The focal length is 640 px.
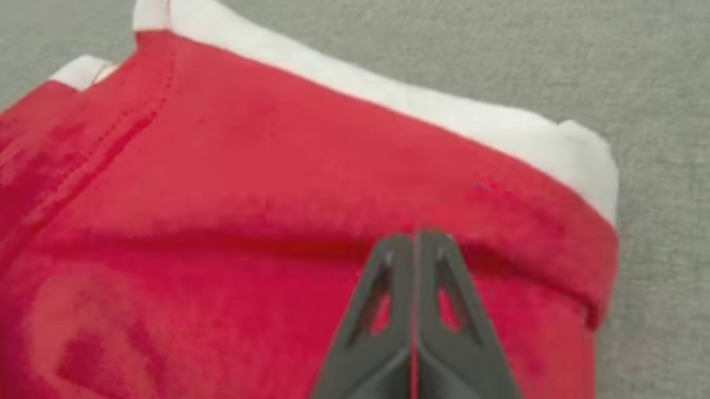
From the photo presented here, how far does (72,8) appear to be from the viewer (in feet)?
1.188

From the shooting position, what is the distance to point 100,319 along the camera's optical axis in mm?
158

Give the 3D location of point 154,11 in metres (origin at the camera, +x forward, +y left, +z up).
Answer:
(0.178, 0.054, 0.051)

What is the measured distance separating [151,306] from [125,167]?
1.40 inches

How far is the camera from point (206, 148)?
154 mm

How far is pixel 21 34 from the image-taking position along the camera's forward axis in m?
0.356

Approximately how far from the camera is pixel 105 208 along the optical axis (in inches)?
6.39

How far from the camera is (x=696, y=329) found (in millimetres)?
146

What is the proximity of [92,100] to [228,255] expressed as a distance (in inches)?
2.41

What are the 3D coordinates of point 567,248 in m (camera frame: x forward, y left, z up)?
(0.128, -0.043, -0.010)

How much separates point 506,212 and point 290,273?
0.052m

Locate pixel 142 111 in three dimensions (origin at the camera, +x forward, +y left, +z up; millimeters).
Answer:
(167, 54, 22)

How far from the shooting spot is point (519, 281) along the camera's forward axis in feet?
0.430

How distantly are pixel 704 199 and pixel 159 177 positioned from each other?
5.53 inches

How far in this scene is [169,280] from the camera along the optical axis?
0.514 feet

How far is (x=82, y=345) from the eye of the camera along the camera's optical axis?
15.6 cm
